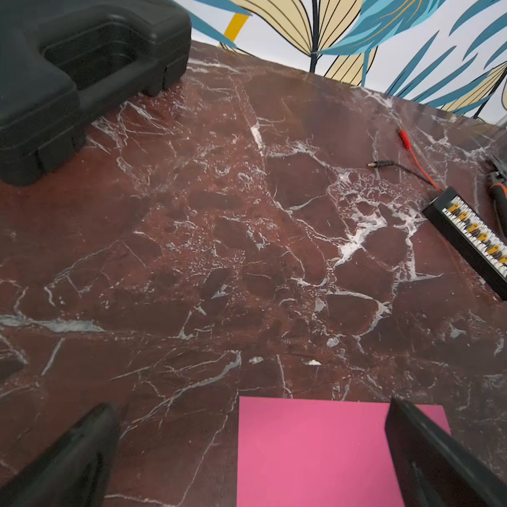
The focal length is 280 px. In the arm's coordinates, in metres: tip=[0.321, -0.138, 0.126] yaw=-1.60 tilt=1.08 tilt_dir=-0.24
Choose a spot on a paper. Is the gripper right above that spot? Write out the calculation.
Paper: at (313, 446)
Spot straight below the gripper: (189, 429)
Gap right in the picture ≈ 0.089 m
Gap up in the picture ≈ -0.009 m
Picture right, in the arm's axes = (cos(yaw), sin(yaw)) = (cos(-1.60), sin(-1.60)) = (-0.029, -1.000)
Picture up, in the arm's axes = (-sin(yaw), cos(yaw)) = (1.000, -0.029)
Move = gap right * picture right + gap up * picture up = 0.089 * (-0.029, -1.000) + (-0.009) * (1.000, -0.029) = (-0.012, -0.089) m
Target = tip + move = (0.321, -0.138) + (-0.012, -0.089) = (0.309, -0.227) m
Length of the move = sqrt((-0.012)^2 + (-0.089)^2) = 0.090 m
Lined up (within 0.02 m)? 0.090 >= 0.02, so no
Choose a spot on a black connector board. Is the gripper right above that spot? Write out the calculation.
Black connector board: at (460, 224)
Spot straight below the gripper: (189, 429)
Gap right in the picture ≈ 0.321 m
Gap up in the picture ≈ 0.217 m
Picture right, in the arm's axes = (cos(yaw), sin(yaw)) = (cos(-1.60), sin(-1.60)) = (-0.029, -1.000)
Picture up, in the arm's axes = (-sin(yaw), cos(yaw)) = (1.000, -0.029)
Move = gap right * picture right + gap up * picture up = 0.321 * (-0.029, -1.000) + 0.217 * (1.000, -0.029) = (0.208, -0.327) m
Target = tip + move = (0.321, -0.138) + (0.208, -0.327) = (0.529, -0.465) m
Length of the move = sqrt(0.208^2 + (-0.327)^2) = 0.388 m
Lined up (within 0.02 m)? 0.388 >= 0.02, so no
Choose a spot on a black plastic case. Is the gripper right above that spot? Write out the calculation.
Black plastic case: at (4, 72)
Spot straight below the gripper: (189, 429)
Gap right in the picture ≈ -0.154 m
Gap up in the picture ≈ 0.183 m
Picture right, in the arm's axes = (cos(yaw), sin(yaw)) = (cos(-1.60), sin(-1.60)) = (-0.029, -1.000)
Picture up, in the arm's axes = (-sin(yaw), cos(yaw)) = (1.000, -0.029)
Move = gap right * picture right + gap up * picture up = -0.154 * (-0.029, -1.000) + 0.183 * (1.000, -0.029) = (0.187, 0.149) m
Target = tip + move = (0.321, -0.138) + (0.187, 0.149) = (0.508, 0.011) m
Length of the move = sqrt(0.187^2 + 0.149^2) = 0.239 m
Lined up (within 0.02 m)? 0.239 >= 0.02, so no
